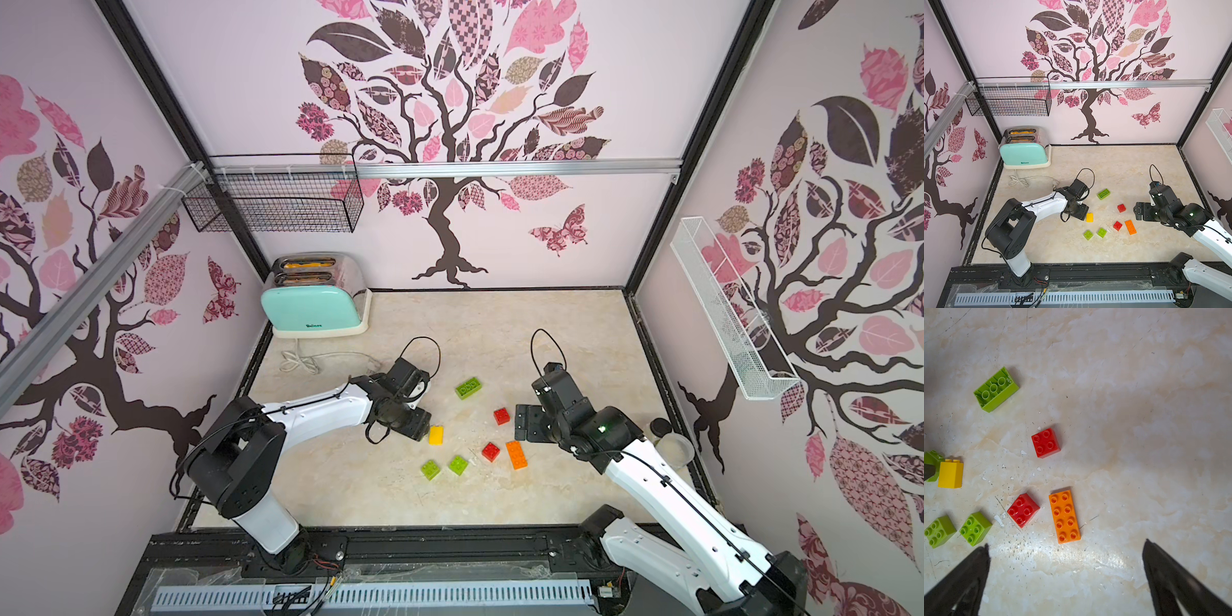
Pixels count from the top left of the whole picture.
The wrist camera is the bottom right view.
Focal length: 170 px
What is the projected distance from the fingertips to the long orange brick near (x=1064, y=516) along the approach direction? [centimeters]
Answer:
11.7 centimeters
